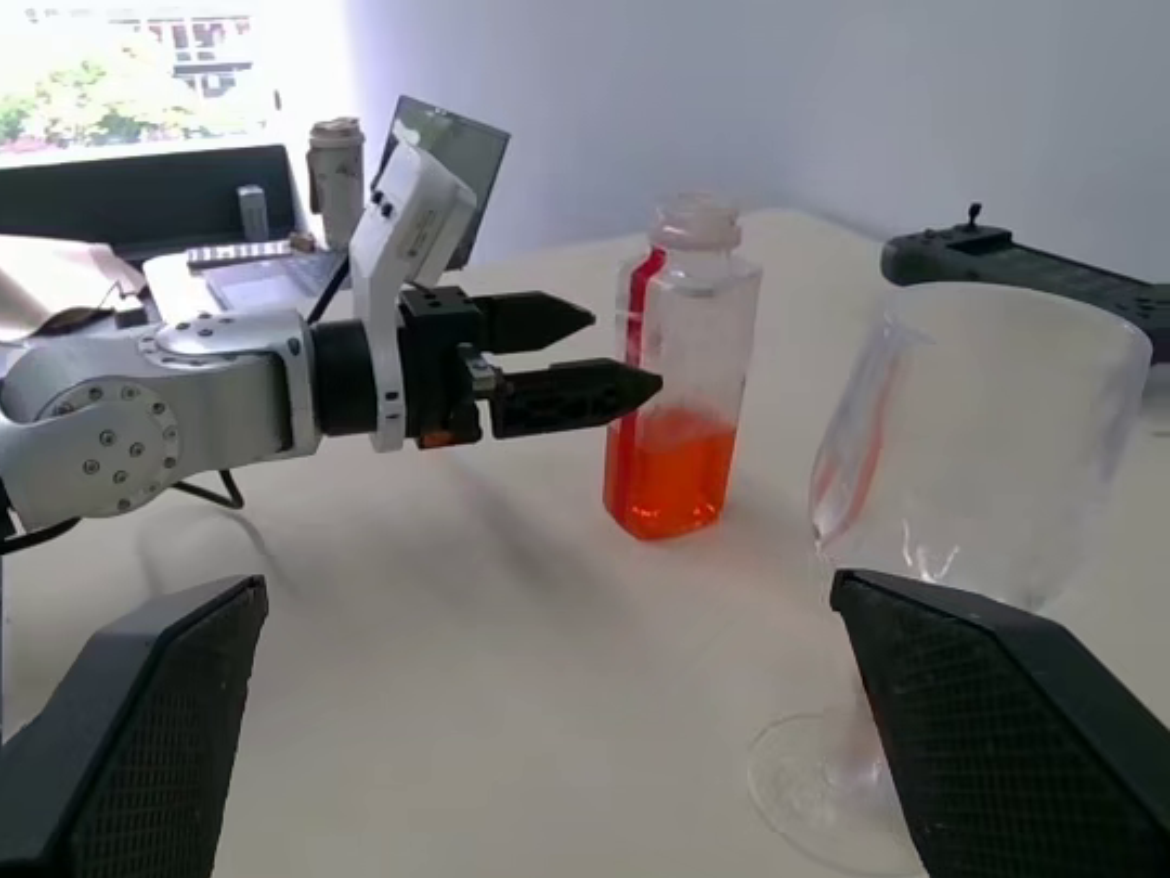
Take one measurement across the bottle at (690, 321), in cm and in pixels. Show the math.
Physical size: about 15.3 cm
Edge pixels: (658, 538), (708, 203)
Apparent size = sqrt((708 - 658)^2 + (538 - 203)^2) = 339 px
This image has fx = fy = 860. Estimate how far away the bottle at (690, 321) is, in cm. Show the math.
Depth = focal length * physical size / apparent size = 860 * 15.3 / 339 = 38.8 cm
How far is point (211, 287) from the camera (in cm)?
108.8
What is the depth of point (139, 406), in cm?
30.7
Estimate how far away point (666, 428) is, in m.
0.384
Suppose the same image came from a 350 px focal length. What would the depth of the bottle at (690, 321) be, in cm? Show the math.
Depth = focal length * physical size / apparent size = 350 * 15.3 / 339 = 15.8 cm
